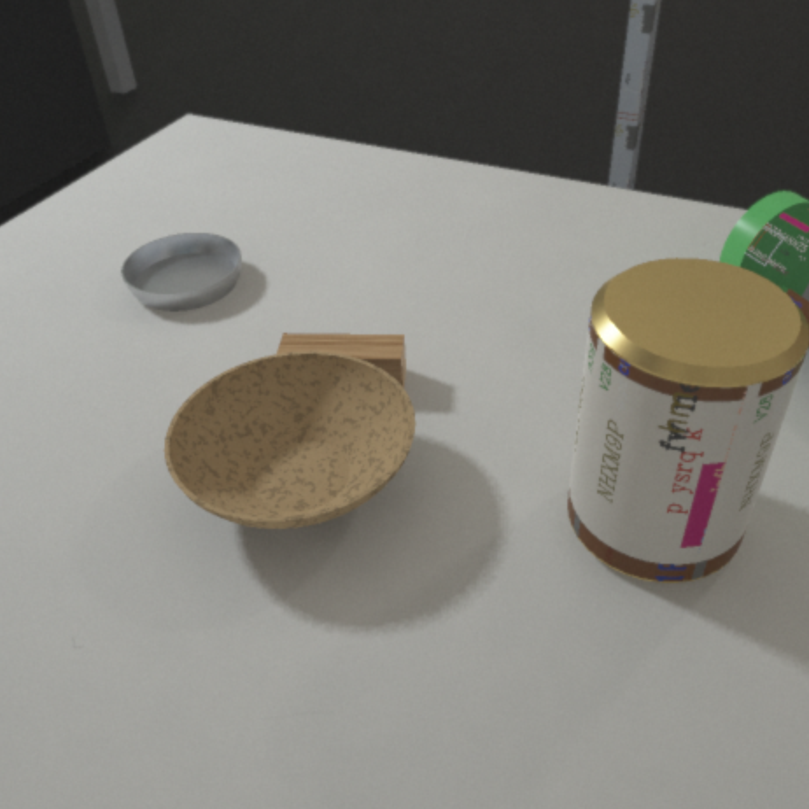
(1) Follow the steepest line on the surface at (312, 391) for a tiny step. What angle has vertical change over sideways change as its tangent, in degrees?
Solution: 44
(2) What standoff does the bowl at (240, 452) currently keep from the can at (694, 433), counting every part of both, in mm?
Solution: 67
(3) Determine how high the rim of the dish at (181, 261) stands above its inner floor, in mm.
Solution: 12
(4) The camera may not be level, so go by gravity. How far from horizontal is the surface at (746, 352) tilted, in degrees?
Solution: 0
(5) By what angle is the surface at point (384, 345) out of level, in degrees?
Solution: 0
